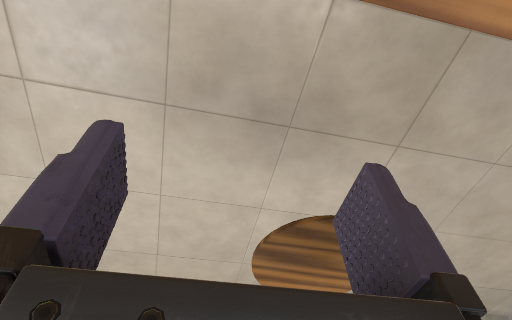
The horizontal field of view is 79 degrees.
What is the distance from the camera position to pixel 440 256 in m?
0.09

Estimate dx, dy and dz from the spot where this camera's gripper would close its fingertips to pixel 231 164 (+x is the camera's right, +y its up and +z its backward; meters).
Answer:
(-0.105, -0.012, -1.257)

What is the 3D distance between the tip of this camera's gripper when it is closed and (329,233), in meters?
0.61

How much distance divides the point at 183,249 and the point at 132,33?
1.20 meters

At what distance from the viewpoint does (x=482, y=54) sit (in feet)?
3.63

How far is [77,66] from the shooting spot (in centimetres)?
108.6

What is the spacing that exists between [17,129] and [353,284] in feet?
4.94

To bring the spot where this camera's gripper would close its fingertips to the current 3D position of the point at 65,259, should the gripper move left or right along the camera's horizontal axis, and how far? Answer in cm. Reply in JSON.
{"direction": "left", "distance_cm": 4.3}

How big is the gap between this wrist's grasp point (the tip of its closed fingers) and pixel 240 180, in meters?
1.32

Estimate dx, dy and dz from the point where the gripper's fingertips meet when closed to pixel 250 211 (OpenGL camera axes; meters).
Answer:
(-0.023, -0.257, -1.457)

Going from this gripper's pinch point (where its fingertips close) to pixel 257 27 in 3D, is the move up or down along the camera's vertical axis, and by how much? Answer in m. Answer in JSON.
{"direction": "up", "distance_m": 0.447}

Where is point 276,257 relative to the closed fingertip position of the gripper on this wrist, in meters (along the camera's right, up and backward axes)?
(0.055, -0.229, -0.619)

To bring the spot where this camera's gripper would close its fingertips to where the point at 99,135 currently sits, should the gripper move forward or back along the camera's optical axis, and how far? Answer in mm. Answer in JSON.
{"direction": "back", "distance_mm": 29}

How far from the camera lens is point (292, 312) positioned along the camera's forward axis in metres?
0.06

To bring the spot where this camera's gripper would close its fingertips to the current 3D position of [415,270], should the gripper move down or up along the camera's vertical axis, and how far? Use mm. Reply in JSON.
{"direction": "down", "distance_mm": 24}

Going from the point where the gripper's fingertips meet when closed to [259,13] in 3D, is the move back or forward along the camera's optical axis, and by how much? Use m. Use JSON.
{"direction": "forward", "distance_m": 0.866}

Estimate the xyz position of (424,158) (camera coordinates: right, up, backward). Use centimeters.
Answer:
(76.6, 0.7, -140.3)

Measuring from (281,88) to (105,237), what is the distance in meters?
1.11

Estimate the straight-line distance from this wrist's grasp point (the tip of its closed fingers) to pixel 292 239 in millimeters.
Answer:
609

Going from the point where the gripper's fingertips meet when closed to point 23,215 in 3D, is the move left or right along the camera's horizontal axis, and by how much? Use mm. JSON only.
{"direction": "left", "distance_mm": 50}
